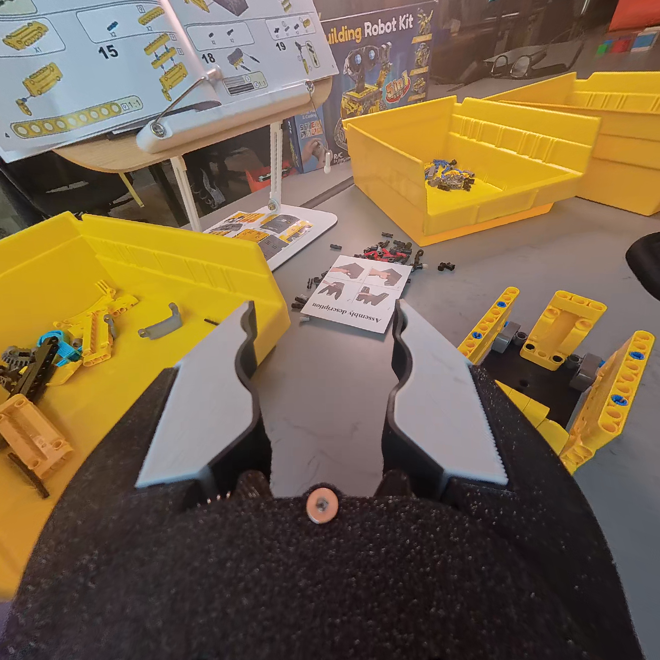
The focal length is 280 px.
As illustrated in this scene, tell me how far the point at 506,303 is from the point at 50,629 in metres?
0.208

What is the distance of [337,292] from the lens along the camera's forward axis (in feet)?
1.001

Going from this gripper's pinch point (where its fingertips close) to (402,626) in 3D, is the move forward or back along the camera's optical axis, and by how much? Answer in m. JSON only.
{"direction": "back", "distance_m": 0.114}

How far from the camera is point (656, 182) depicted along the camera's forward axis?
1.032 feet

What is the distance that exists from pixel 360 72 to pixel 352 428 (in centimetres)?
66.7

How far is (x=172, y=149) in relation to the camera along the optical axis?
262mm

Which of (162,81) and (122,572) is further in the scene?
(162,81)

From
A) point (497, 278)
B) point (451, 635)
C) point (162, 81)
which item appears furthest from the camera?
point (497, 278)

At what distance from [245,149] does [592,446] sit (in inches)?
114.80

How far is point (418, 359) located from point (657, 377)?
0.234 meters

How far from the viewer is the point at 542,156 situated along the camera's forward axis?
1.197 ft

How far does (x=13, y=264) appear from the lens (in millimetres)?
285

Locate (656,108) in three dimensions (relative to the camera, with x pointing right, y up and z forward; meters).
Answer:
(0.493, 0.333, 0.417)

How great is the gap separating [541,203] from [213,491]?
17.26 inches

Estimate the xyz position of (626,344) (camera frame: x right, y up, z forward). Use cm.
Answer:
(15.8, -0.8, 14.7)

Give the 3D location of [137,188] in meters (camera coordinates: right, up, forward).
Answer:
(-1.895, 1.395, 2.724)

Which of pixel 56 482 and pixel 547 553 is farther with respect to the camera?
pixel 56 482

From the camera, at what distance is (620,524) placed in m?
0.149

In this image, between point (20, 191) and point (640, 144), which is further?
point (20, 191)

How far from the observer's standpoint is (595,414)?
0.417 ft

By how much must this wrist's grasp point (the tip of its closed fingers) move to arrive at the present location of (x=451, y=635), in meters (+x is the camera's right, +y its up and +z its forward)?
(0.017, -0.057, -0.114)

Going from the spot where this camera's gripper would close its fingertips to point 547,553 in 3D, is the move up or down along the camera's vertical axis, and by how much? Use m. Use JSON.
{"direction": "down", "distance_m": 0.054}

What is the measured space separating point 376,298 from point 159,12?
30.2 centimetres

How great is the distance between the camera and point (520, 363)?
193mm

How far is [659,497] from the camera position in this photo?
6.07 inches

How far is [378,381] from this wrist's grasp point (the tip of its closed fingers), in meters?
0.104

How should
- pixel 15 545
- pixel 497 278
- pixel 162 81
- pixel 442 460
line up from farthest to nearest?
pixel 497 278, pixel 162 81, pixel 15 545, pixel 442 460
